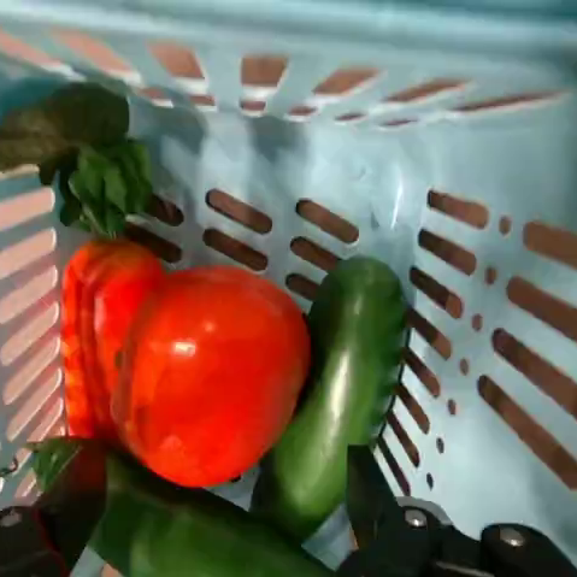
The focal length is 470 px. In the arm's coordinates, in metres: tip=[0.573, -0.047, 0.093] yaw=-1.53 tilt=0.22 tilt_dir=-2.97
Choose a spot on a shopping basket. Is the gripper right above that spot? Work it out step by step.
Shopping basket: pixel (542, 157)
Spot straight below the gripper: (229, 428)
Error right in the picture ≈ 0.086 m
Error up in the picture ≈ 0.096 m
Picture right, in the arm's axes = (cos(yaw), sin(yaw)) = (cos(-1.53), sin(-1.53)) = (0.041, -0.999)
Picture up, in the arm's axes = (-sin(yaw), cos(yaw)) = (0.999, 0.041)
Move = error right × picture right + error up × picture up = 0.086 × (0.041, -0.999) + 0.096 × (0.999, 0.041) = (0.099, -0.082) m
Target = tip + move = (0.573, -0.047) + (0.099, -0.082) = (0.672, -0.129) m
Distance to move = √(0.099² + (-0.082)²) = 0.129 m
Lined up (within 0.02 m)? 0.129 ≥ 0.02, so no
